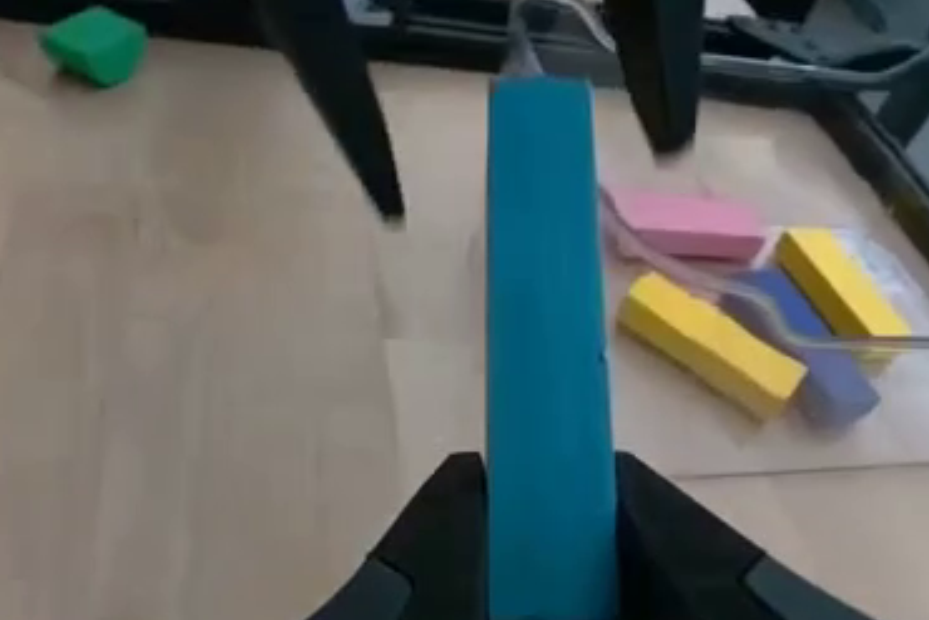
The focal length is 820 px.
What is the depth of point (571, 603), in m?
0.09
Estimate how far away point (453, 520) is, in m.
0.08
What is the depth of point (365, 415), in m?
0.28
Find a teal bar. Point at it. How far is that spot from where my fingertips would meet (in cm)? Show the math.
Where the fingertips would meet: pixel (541, 485), depth ≈ 10.9 cm
Teal bar: pixel (551, 470), depth ≈ 9.1 cm
Forward = object depth − fingertip depth = 9.1 − 10.9 = -1.8 cm
Right of the fingertips ≈ -0.1 cm
Down from the fingertips ≈ -0.5 cm
Straight-line distance = √(forward² + right² + down²) = √((-1.8)² + (-0.1)² + (-0.5)²) = 1.9 cm
